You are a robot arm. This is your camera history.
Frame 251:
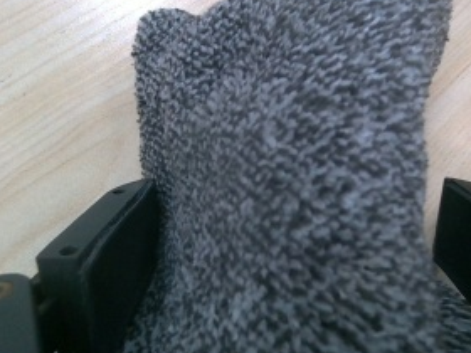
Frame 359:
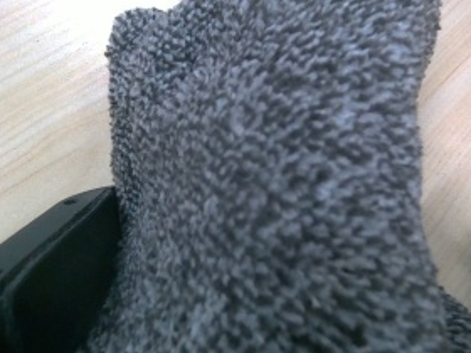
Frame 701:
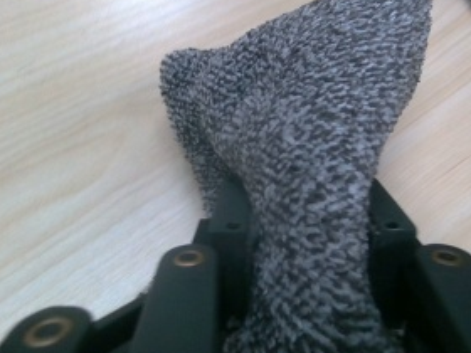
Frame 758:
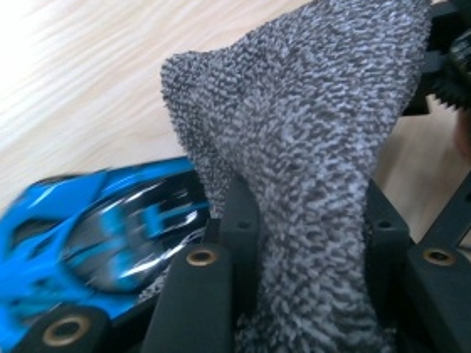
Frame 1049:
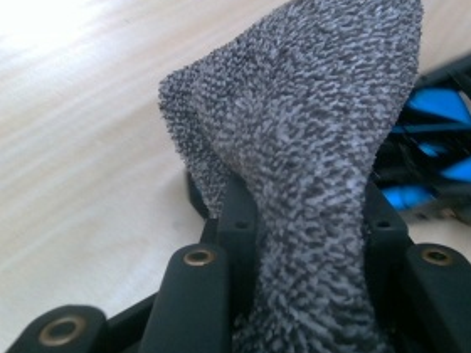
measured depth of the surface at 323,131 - 74 mm
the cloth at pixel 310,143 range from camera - 74 mm
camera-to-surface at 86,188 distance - 166 mm
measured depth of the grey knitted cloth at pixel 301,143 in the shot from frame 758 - 76 mm
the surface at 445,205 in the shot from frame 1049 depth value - 158 mm
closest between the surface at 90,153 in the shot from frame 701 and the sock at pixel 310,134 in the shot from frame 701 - The sock at pixel 310,134 in the shot from frame 701
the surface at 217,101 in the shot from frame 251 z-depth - 67 mm
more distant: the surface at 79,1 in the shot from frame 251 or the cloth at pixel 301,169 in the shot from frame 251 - The surface at 79,1 in the shot from frame 251
